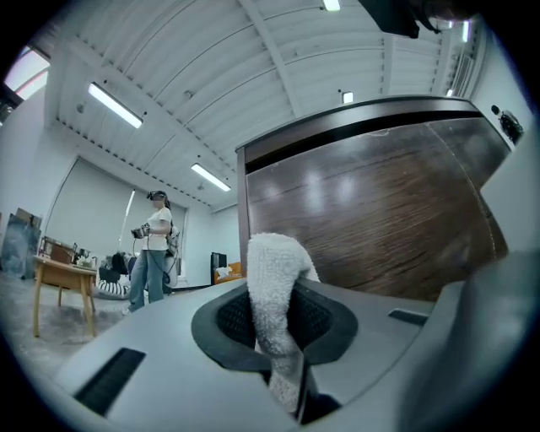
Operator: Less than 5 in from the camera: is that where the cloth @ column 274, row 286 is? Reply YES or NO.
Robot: YES.
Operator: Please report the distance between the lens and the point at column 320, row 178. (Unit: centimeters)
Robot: 18 cm.
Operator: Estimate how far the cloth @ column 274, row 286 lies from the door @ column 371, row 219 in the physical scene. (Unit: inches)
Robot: 5 in.
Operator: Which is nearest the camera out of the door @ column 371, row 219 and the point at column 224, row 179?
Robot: The door @ column 371, row 219.
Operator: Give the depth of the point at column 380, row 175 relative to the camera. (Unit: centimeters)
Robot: 14 cm.
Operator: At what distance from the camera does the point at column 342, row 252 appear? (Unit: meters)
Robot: 0.13 m.
